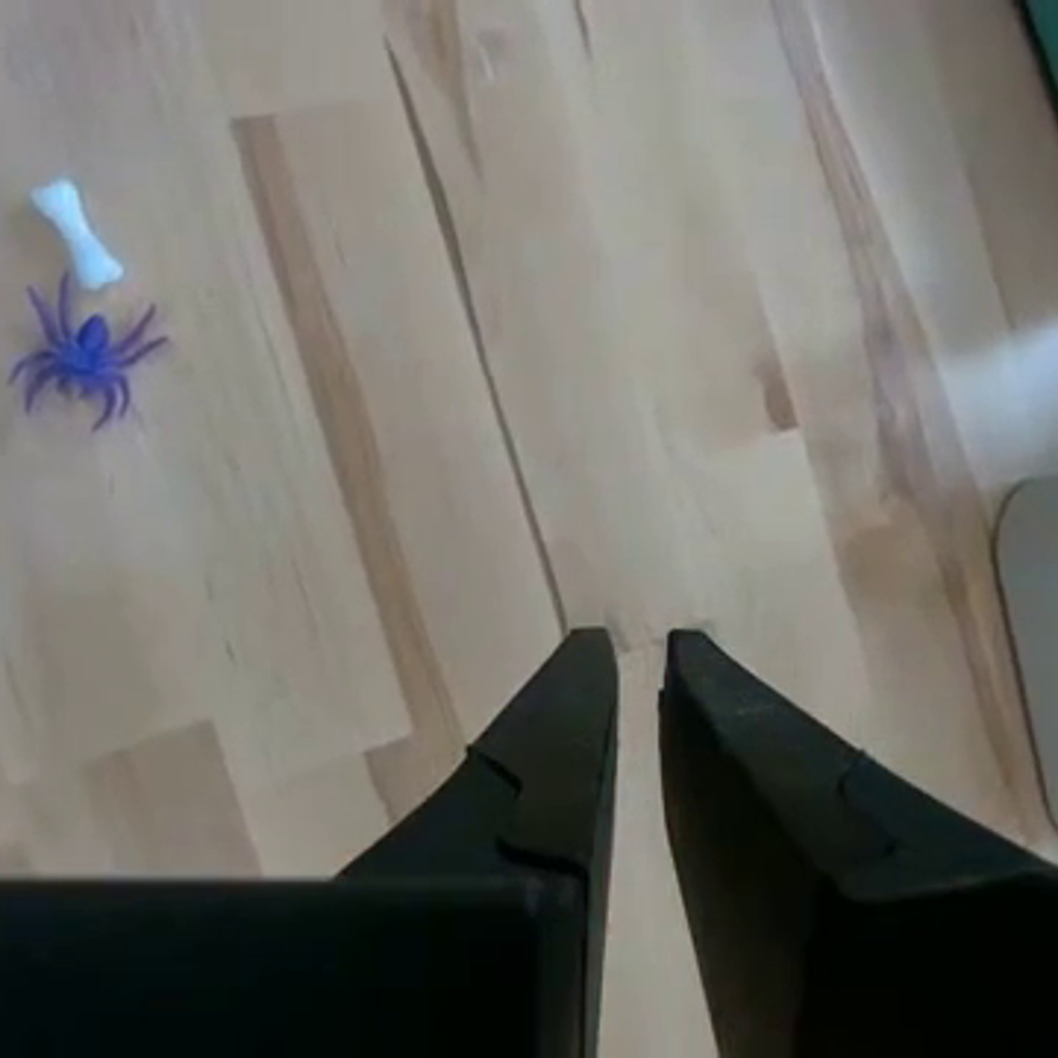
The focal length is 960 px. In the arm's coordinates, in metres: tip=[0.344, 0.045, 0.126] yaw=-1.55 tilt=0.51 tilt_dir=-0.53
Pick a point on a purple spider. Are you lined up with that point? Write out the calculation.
Purple spider: at (80, 351)
Where the gripper would land: (456, 634)
Error right in the picture: about -0.087 m
Error up in the picture: about 0.064 m
Picture right, in the arm's axes = (cos(yaw), sin(yaw)) = (cos(-1.55), sin(-1.55)) = (0.021, -1.000)
Picture up, in the arm's axes = (-sin(yaw), cos(yaw)) = (1.000, 0.021)
Move = error right * picture right + error up * picture up = -0.087 * (0.021, -1.000) + 0.064 * (1.000, 0.021) = (0.062, 0.088) m
Target = tip + move = (0.344, 0.045) + (0.062, 0.088) = (0.406, 0.133) m
Distance to move = sqrt(0.062^2 + 0.088^2) = 0.108 m
Lined up (within 0.02 m)? 0.108 >= 0.02, so no
